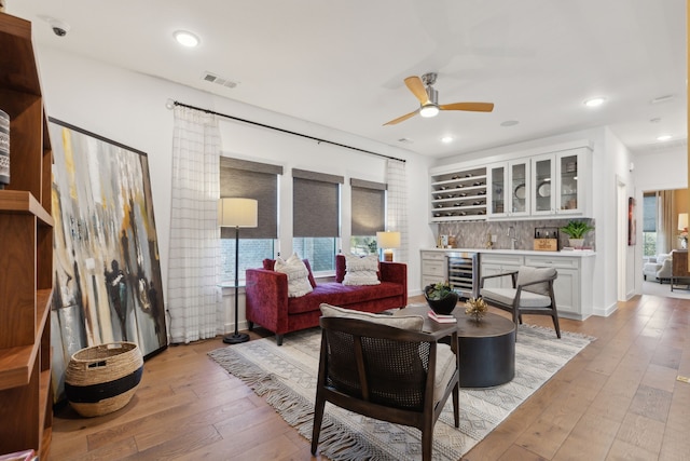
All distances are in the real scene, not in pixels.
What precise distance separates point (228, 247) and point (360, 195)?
7.61 ft

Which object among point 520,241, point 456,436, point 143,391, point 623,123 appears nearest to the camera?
point 456,436

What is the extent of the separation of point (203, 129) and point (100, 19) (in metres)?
1.33

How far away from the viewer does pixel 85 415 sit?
82.7 inches

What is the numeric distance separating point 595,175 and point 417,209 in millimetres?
2759

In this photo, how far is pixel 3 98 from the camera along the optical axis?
40.0 inches

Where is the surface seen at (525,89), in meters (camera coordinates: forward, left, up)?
(3.63, -1.94, 1.52)

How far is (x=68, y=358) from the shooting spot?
231 centimetres

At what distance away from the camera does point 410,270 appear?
20.3 feet

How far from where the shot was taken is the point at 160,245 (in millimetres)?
3473

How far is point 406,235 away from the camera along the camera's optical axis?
6004 mm

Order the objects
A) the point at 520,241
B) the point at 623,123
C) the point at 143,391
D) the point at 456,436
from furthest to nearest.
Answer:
1. the point at 520,241
2. the point at 623,123
3. the point at 143,391
4. the point at 456,436

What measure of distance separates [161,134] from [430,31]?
9.15 feet

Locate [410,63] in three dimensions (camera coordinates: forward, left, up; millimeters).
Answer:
(3084, -595, 1526)

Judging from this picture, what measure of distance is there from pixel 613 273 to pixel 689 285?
3.49m

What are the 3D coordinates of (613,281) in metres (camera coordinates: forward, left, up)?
(5.15, -4.10, -0.77)

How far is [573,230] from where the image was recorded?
4906 millimetres

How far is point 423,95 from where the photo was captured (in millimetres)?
3080

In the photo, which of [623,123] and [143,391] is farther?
[623,123]

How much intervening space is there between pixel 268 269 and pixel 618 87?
4.26 m

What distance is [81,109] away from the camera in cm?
301

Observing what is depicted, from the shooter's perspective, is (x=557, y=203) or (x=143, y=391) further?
(x=557, y=203)

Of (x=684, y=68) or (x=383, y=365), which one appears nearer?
(x=383, y=365)
